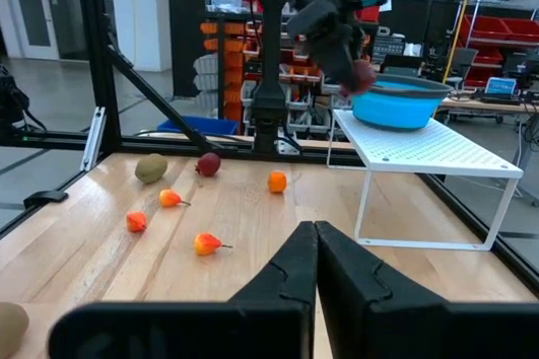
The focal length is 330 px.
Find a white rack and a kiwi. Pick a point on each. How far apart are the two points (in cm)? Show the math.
White rack: pixel (431, 150), depth: about 50.7 cm
Kiwi: pixel (151, 165), depth: about 63.3 cm
Difference in the image plane: about 48.4 cm
Depth difference = 63.3 - 50.7 = 12.6 cm
Total distance = sqrt(difference in the image plane^2 + depth difference^2) = sqrt(48.4^2 + 12.6^2) = 50.0 cm
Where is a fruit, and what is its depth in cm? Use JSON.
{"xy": [208, 165], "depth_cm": 67.2}
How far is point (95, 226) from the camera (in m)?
0.491
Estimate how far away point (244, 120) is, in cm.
267.8
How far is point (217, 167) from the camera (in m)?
0.688
